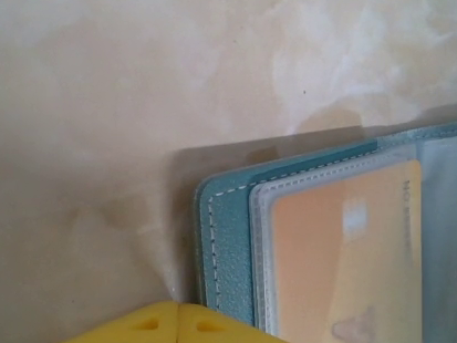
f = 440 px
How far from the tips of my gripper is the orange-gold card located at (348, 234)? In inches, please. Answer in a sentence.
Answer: The Euclidean distance from the gripper fingertips to the orange-gold card located at (348, 234) is 1.8 inches.
